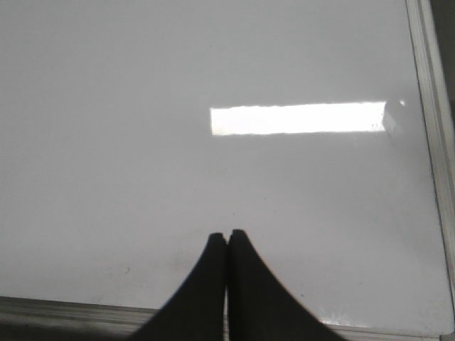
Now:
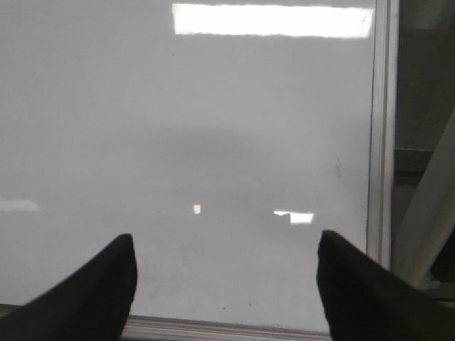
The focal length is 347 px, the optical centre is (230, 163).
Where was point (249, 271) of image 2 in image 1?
[298, 254]
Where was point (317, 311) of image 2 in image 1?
[389, 303]
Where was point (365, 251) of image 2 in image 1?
[439, 226]
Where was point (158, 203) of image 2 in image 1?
[194, 182]
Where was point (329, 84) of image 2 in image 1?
[368, 58]
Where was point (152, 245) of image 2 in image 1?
[186, 227]
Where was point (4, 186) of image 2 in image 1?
[40, 172]
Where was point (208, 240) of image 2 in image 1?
[248, 220]
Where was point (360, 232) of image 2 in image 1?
[429, 204]
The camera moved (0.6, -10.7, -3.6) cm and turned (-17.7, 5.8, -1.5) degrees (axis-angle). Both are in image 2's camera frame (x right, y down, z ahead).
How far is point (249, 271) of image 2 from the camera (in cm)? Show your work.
In image 1: (298, 254)
Lens distortion: small
With the camera's turn undone = (298, 254) rotated by (17.7, -5.8, 1.5) degrees = (259, 145)
Shift in y = 145 - 271 = -126 px
Pixels from centre = 145 - 163 = -18 px
Depth = (focal length * move down - pixels from centre * move ahead) / shift = (347 * (-10.7) - (-18) * (-3.6)) / (-126) = (-3712.9 - 64.8) / (-126) = -3777.7 / (-126) = 30.0 cm
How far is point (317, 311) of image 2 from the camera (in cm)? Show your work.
In image 1: (389, 303)
Lens distortion: small
With the camera's turn undone = (389, 303) rotated by (17.7, -5.8, 1.5) degrees = (337, 189)
Shift in y = 189 - 311 = -122 px
Pixels from centre = 189 - 163 = 26 px
Depth = (focal length * move down - pixels from centre * move ahead) / shift = (347 * (-10.7) - 26 * (-3.6)) / (-122) = (-3712.9 - (-93.6)) / (-122) = -3619.3 / (-122) = 29.7 cm
